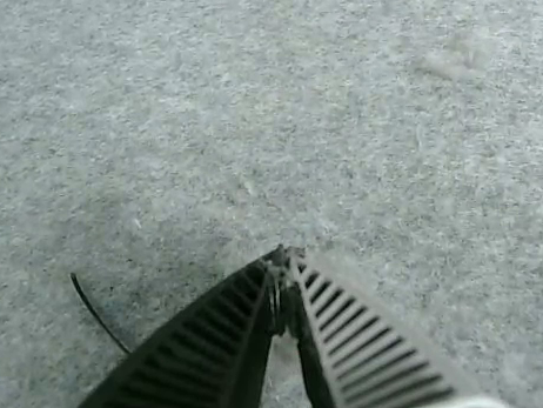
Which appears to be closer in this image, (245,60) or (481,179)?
(481,179)

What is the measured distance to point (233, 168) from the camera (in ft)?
0.88

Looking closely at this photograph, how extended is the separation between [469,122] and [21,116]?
250mm

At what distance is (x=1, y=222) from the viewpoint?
26.7 cm

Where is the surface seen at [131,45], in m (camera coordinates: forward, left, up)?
(0.347, 0.090, 0.102)

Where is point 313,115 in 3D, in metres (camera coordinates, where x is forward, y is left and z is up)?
(0.287, -0.023, 0.048)

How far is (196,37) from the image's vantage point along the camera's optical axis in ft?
1.13

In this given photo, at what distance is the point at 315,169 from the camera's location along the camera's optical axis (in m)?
0.26

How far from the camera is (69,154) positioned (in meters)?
0.29

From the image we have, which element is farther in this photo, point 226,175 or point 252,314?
point 226,175

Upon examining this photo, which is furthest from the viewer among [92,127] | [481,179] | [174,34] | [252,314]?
[174,34]

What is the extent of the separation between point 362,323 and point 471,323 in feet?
0.40

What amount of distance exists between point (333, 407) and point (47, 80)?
308mm

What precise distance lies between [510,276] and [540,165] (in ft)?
0.22

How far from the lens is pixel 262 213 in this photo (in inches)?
9.84

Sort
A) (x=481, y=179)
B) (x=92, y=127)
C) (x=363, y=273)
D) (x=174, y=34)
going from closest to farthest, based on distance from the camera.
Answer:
(x=363, y=273)
(x=481, y=179)
(x=92, y=127)
(x=174, y=34)

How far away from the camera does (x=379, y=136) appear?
10.65 inches

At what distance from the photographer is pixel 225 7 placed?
0.36m

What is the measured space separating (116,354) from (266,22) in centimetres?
22.7

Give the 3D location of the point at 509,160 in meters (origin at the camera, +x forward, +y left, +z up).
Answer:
(0.250, -0.116, 0.021)

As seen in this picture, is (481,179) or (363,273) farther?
(481,179)

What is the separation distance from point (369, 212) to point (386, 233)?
1.4 centimetres

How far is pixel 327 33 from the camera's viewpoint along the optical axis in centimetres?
33.1
